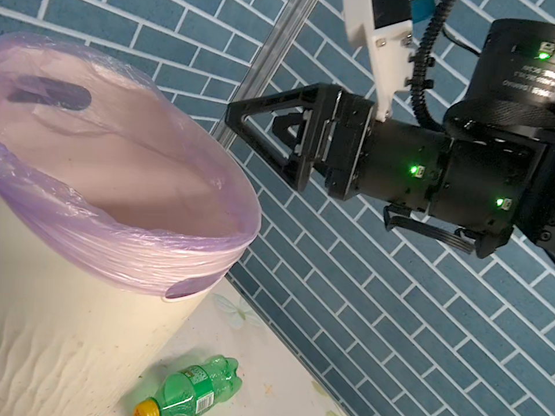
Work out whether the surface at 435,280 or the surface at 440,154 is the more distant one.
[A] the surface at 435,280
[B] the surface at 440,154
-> [A] the surface at 435,280
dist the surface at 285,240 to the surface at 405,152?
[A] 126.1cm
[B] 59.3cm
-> [B] 59.3cm
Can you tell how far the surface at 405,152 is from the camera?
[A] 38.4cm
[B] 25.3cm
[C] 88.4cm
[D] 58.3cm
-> [B] 25.3cm
